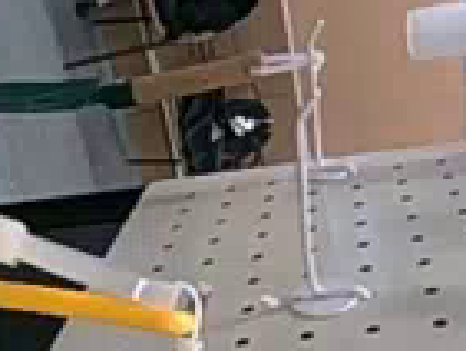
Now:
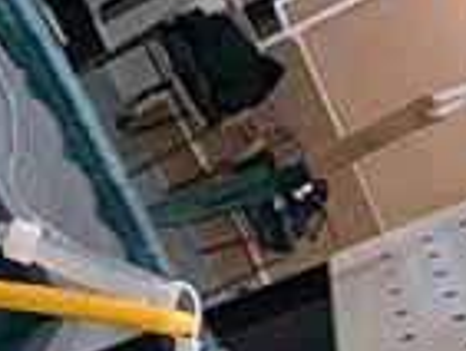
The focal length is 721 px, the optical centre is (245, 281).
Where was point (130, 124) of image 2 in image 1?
[90, 12]
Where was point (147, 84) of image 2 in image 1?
out of view
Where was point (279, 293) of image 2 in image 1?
[93, 204]
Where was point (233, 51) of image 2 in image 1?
out of view
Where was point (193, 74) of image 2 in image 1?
out of view
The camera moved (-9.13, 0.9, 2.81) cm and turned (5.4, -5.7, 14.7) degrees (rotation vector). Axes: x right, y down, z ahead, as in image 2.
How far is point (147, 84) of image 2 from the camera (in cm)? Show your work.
Same point in image 1: out of view, so can't triangulate
Depth by eye ≈ 371.1 cm
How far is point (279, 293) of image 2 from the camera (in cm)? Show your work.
Same point in image 1: (93, 204)
Lens distortion: small
Without the rotation = (93, 204) rotated by (-5.4, 5.7, -14.7) degrees = (161, 303)
Parallax in x = 161 - 279 = -118 px
Pixels from centre = 161 - 245 = -84 px
Depth = (focal length × move right - pixels from centre × move ahead) / parallax = (721 × (-9.13) - (-84) × 2.81) / (-118) = (-6582.73 - (-236.04)) / (-118) = -6346.69 / (-118) = 53.8 cm
